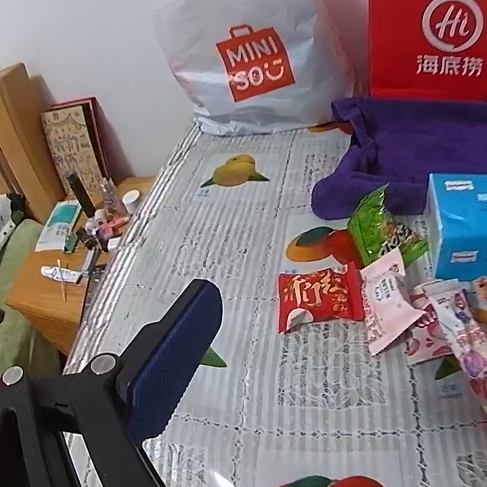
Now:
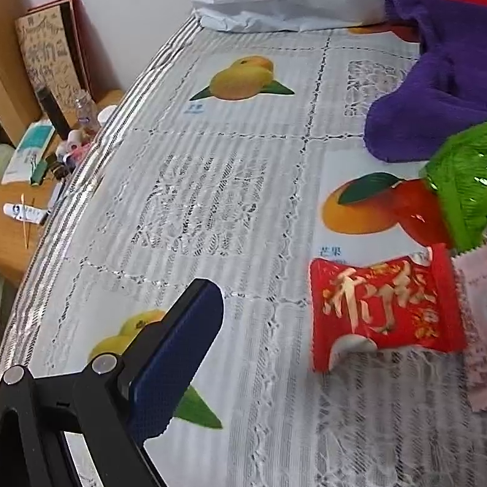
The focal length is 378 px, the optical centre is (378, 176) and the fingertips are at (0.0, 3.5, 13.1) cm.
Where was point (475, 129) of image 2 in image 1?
[371, 194]
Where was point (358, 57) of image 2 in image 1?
[313, 151]
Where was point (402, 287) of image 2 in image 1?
[325, 283]
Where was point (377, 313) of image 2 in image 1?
[311, 297]
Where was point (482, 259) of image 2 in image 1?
[375, 268]
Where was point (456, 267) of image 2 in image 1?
[360, 274]
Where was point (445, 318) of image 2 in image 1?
[353, 301]
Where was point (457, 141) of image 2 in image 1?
[362, 203]
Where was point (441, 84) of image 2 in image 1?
[361, 167]
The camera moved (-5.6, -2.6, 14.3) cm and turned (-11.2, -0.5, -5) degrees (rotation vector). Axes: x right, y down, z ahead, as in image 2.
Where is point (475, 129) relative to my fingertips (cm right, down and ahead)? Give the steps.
Same point in image 1: (371, 194)
Lens distortion: small
Without the rotation = (371, 194) rotated by (11.2, 0.5, 5) degrees = (376, 119)
Parallax in x = 376 - 475 = -99 px
Pixels from centre = 376 - 378 = -2 px
Depth = (focal length * move right - pixels from centre * move ahead) / parallax = (378 * (-5.6) - (-2) * 14.3) / (-99) = (-2116.8 - (-28.6)) / (-99) = -2088.2 / (-99) = 21.1 cm
Right of the camera ~ 5.6 cm
Down from the camera ~ -2.7 cm
From the fingertips = (right, down, depth) - fingertips = (5.6, -2.7, 21.1) - (0.0, 3.5, 13.1) = (5.6, -6.2, 8.0) cm
Between the fingers? no
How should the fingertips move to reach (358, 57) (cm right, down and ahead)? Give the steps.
Same point in image 1: (313, 151)
Lens distortion: small
Without the rotation = (313, 151) rotated by (11.2, 0.5, 5) degrees = (320, 69)
Parallax in x = 320 - 358 = -38 px
Pixels from centre = 320 - 378 = -58 px
Depth = (focal length * move right - pixels from centre * move ahead) / parallax = (378 * (-5.6) - (-58) * 14.3) / (-38) = (-2116.8 - (-829.4)) / (-38) = -1287.4 / (-38) = 33.9 cm
Right of the camera ~ -1.8 cm
Down from the camera ~ -11.0 cm
From the fingertips = (right, down, depth) - fingertips = (-1.8, -11.0, 33.9) - (0.0, 3.5, 13.1) = (-1.8, -14.5, 20.8) cm
Between the fingers? no
